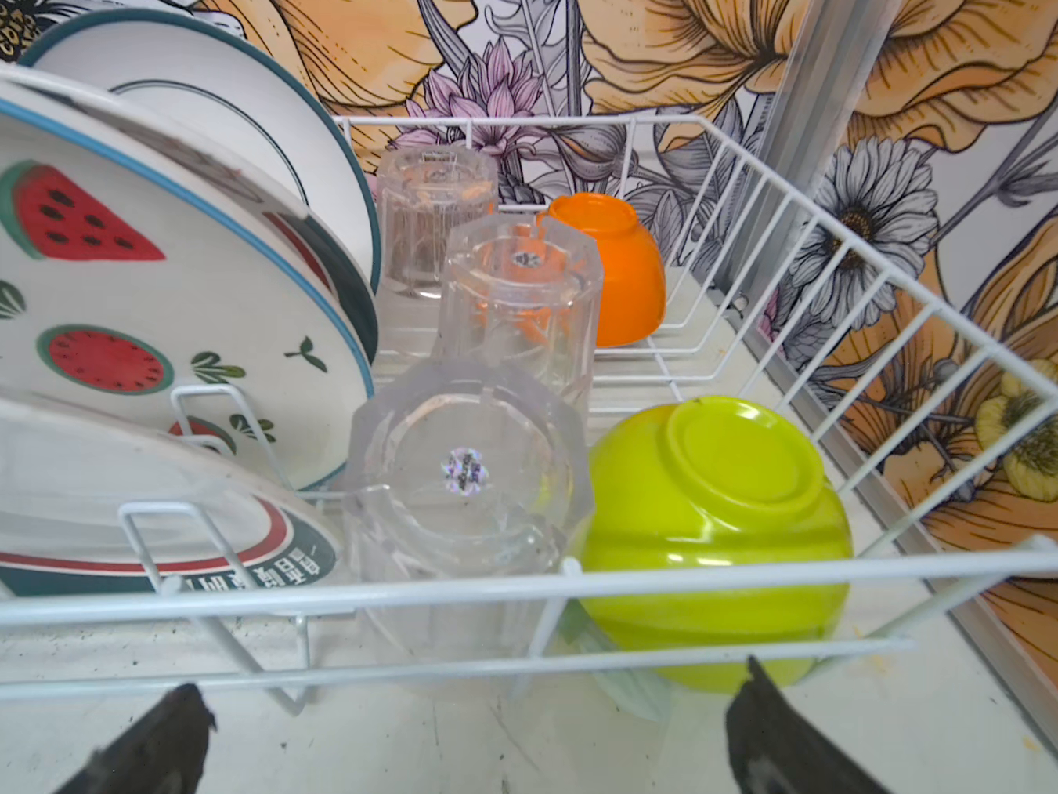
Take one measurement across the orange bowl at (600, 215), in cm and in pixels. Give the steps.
Real span ≈ 9.5 cm
Edge pixels: (588, 192), (643, 338)
Apparent span = √((643 - 588)² + (338 - 192)²) = 156 px
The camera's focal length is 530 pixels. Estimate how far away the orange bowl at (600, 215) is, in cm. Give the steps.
Distance from the camera = focal length · real span / apparent span = 530 · 9.5 / 156 = 32.3 cm
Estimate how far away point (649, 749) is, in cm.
18.9
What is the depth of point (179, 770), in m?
0.083
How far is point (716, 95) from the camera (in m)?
0.398
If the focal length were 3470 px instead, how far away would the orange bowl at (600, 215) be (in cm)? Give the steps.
Distance from the camera = focal length · real span / apparent span = 3470 · 9.5 / 156 = 211.3 cm
